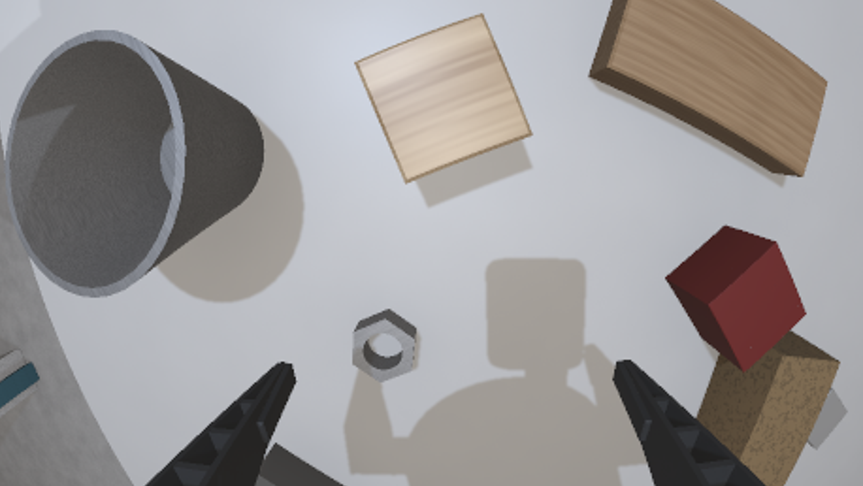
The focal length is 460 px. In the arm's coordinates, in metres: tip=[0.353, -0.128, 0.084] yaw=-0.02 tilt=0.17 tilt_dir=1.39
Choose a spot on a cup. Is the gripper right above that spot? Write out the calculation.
Cup: pixel (121, 161)
Going straight down, the gripper lands at: (449, 283)
Gap right in the picture ≈ -0.132 m
Gap up in the picture ≈ 0.064 m
Picture right, in the arm's axes = (cos(yaw), sin(yaw)) = (cos(-0.02), sin(-0.02)) = (1.000, -0.020)
Picture up, in the arm's axes = (-sin(yaw), cos(yaw)) = (0.020, 1.000)
Move = gap right · picture right + gap up · picture up = -0.132 · (1.000, -0.020) + 0.064 · (0.020, 1.000) = (-0.131, 0.067) m
New position = tip + move = (0.353, -0.128) + (-0.131, 0.067) = (0.222, -0.061) m
Length of the move = √((-0.131)² + 0.067²) = 0.147 m
Lined up (within 0.02 m)? 0.147 ≥ 0.02, so no
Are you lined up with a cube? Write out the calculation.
Cube: pixel (737, 294)
Going straight down, the gripper lands at: (449, 283)
Gap right in the picture ≈ 0.113 m
Gap up in the picture ≈ 0.006 m (as if seen from straight overhead; perspective puts the point's pixel below the landing spot)
Picture right, in the arm's axes = (cos(yaw), sin(yaw)) = (cos(-0.02), sin(-0.02)) = (1.000, -0.020)
Picture up, in the arm's axes = (-sin(yaw), cos(yaw)) = (0.020, 1.000)
Move = gap right · picture right + gap up · picture up = 0.113 · (1.000, -0.020) + 0.006 · (0.020, 1.000) = (0.113, 0.004) m
New position = tip + move = (0.353, -0.128) + (0.113, 0.004) = (0.466, -0.124) m
Length of the move = √(0.113² + 0.004²) = 0.113 m
Lined up (within 0.02 m)? 0.113 ≥ 0.02, so no
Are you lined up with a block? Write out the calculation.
Block: pixel (443, 97)
Going straight down, the gripper lands at: (449, 283)
Gap right in the picture ≈ -0.001 m
Gap up in the picture ≈ 0.072 m
Picture right, in the arm's axes = (cos(yaw), sin(yaw)) = (cos(-0.02), sin(-0.02)) = (1.000, -0.020)
Picture up, in the arm's axes = (-sin(yaw), cos(yaw)) = (0.020, 1.000)
Move = gap right · picture right + gap up · picture up = -0.001 · (1.000, -0.020) + 0.072 · (0.020, 1.000) = (0.000, 0.072) m
New position = tip + move = (0.353, -0.128) + (0.000, 0.072) = (0.353, -0.056) m
Length of the move = √(0.000² + 0.072²) = 0.072 m
Lined up (within 0.02 m)? 0.072 ≥ 0.02, so no
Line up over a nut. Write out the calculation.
Nut: pixel (374, 358)
Going straight down, the gripper lands at: (449, 283)
Gap right in the picture ≈ -0.033 m
Gap up in the picture ≈ -0.032 m
Picture right, in the arm's axes = (cos(yaw), sin(yaw)) = (cos(-0.02), sin(-0.02)) = (1.000, -0.020)
Picture up, in the arm's axes = (-sin(yaw), cos(yaw)) = (0.020, 1.000)
Move = gap right · picture right + gap up · picture up = -0.033 · (1.000, -0.020) + (-0.032) · (0.020, 1.000) = (-0.034, -0.031) m
New position = tip + move = (0.353, -0.128) + (-0.034, -0.031) = (0.319, -0.159) m
Length of the move = √((-0.034)² + (-0.031)²) = 0.046 m
Already lined up (within 0.02 m)? 0.046 ≥ 0.02, so no
